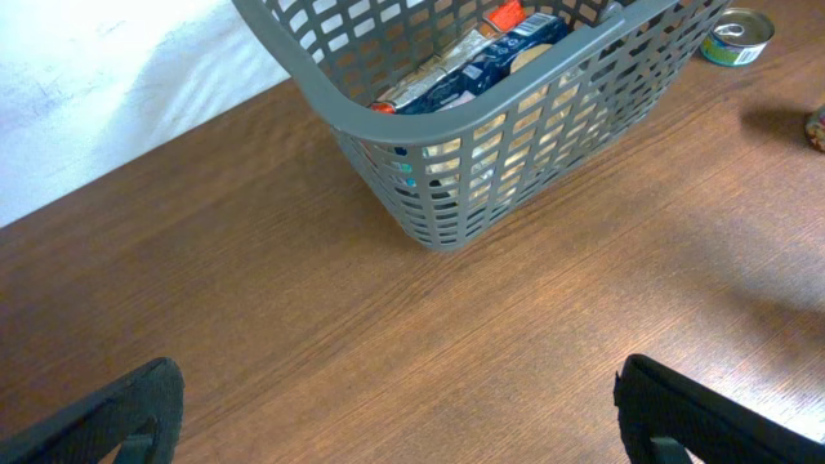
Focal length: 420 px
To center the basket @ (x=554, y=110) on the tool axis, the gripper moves 0.103 meters to the right and 0.019 meters up.
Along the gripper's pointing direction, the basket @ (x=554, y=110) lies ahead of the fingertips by 0.242 meters.
